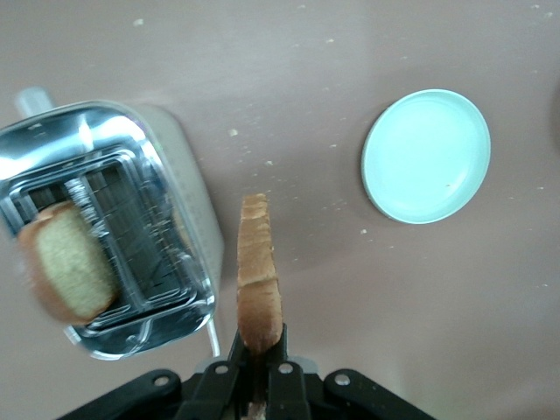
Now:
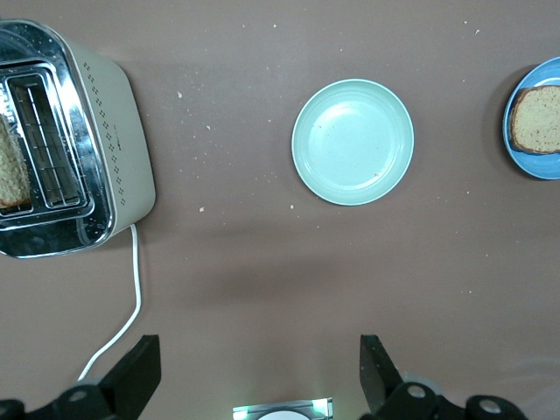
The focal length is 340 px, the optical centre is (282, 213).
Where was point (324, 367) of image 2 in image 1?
[406, 380]
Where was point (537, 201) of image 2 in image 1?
out of view
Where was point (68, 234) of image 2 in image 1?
[171, 326]
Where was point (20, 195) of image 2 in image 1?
[111, 292]
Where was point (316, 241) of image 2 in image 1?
[391, 262]
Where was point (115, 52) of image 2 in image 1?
[157, 95]
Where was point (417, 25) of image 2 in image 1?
[484, 18]
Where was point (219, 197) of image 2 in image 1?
[287, 233]
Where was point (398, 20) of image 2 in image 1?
[463, 15]
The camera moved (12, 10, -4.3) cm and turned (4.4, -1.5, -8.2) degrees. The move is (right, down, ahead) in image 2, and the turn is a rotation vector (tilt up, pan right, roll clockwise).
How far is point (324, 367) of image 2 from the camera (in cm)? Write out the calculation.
Same point in image 1: (406, 380)
Lens distortion: small
With the camera's turn undone = (406, 380) rotated by (-4.4, 1.5, 8.2) degrees = (393, 433)
Shift in x = 393 - 324 = 69 px
Pixels from centre = 393 - 282 = 111 px
Depth = (focal length · move right - pixels from centre · move ahead) / shift = (340 · 12 - 111 · (-4.3)) / 69 = (4080 - (-477.3)) / 69 = 4557.3 / 69 = 66.0 cm
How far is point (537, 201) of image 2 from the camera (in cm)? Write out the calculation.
Same point in image 1: out of view, so can't triangulate
Depth ≈ 60.6 cm
